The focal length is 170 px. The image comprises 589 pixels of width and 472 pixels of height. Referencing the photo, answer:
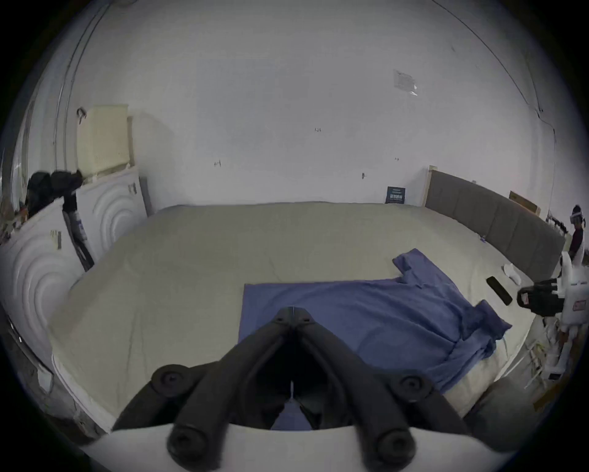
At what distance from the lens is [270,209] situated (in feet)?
3.136

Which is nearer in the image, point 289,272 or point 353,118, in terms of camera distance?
point 289,272

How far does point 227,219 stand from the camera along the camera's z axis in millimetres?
807

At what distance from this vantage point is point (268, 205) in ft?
3.373

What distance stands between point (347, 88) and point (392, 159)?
1.936 ft

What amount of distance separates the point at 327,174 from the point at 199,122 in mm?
917

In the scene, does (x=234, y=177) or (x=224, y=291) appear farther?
(x=234, y=177)

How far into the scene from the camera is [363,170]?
1088 mm

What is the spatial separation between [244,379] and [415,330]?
40.2cm

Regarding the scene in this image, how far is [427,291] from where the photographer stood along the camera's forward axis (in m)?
0.377

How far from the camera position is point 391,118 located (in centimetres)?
91.1

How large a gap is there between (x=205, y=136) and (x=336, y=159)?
871 millimetres

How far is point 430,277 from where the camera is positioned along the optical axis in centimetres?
42.1

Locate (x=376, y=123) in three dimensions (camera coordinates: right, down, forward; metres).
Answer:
(0.555, -0.767, 0.934)

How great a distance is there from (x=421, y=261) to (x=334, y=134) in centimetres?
89.6

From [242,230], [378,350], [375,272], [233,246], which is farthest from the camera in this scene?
[242,230]

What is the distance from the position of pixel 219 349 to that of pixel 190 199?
111.6 centimetres

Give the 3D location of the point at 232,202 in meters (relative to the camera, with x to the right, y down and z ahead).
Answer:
(-0.424, -0.230, 1.119)

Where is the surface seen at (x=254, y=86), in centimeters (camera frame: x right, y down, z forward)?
(-24.9, -91.6, 78.2)

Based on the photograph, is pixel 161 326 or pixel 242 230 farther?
pixel 242 230

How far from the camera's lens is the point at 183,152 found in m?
0.927

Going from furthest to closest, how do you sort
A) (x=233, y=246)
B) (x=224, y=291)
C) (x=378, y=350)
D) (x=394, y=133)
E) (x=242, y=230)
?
1. (x=394, y=133)
2. (x=242, y=230)
3. (x=233, y=246)
4. (x=224, y=291)
5. (x=378, y=350)

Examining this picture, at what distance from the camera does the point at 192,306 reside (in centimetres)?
35.0
